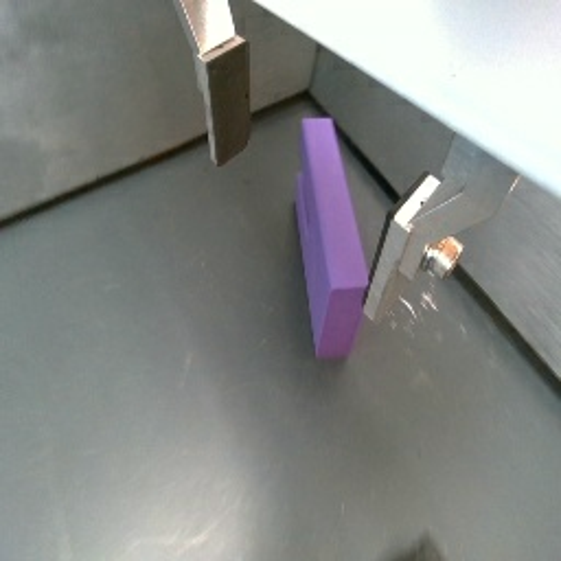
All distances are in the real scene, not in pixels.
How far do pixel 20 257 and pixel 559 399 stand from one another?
33.8 cm

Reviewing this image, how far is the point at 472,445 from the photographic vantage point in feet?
0.593

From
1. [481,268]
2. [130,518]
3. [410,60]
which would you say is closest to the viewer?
[410,60]

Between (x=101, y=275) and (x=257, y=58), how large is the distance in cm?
18.1

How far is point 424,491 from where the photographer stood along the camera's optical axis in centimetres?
16.9

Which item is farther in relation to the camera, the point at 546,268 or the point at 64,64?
the point at 64,64

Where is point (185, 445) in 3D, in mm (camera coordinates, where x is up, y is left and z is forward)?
(-63, 45, 175)

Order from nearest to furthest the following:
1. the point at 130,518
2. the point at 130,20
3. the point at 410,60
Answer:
the point at 410,60 → the point at 130,518 → the point at 130,20

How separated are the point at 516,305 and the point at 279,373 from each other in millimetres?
145

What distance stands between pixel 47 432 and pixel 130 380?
0.143 feet

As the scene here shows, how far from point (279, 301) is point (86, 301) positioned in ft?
0.393

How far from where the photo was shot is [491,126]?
0.062 meters

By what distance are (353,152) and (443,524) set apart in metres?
0.210

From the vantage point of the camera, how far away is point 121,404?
18.3cm

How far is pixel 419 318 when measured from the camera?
215 millimetres

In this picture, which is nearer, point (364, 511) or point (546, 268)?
point (364, 511)

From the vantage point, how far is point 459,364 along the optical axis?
20.2cm

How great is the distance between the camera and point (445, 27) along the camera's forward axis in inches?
2.53

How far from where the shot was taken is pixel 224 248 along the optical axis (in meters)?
0.235

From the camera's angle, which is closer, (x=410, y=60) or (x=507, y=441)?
(x=410, y=60)

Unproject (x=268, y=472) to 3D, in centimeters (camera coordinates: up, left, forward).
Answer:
(-7.1, 0.3, 17.1)

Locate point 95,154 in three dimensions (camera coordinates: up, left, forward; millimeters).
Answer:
(70, 129, 247)

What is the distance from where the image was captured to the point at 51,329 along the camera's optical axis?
20.2 centimetres
